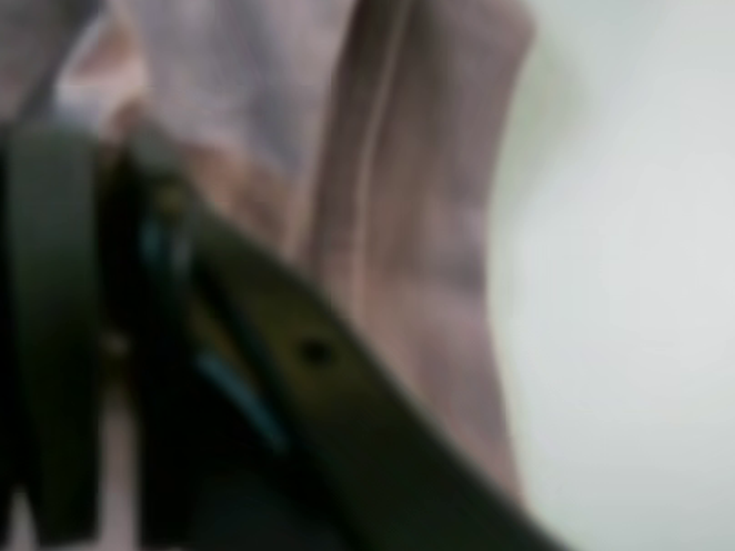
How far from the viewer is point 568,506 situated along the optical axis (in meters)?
0.162

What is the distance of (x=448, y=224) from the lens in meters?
0.157

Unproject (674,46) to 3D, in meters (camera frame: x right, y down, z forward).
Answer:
(0.050, -0.040, 0.192)

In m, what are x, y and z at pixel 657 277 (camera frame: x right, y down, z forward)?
(0.044, 0.000, 0.178)

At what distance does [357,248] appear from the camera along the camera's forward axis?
0.147m

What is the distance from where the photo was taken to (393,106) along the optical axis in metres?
0.155

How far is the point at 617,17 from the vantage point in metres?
0.192

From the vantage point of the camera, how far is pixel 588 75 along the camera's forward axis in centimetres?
18.7

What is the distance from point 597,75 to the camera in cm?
18.7

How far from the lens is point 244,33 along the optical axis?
140mm

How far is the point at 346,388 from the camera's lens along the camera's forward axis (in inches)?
3.14
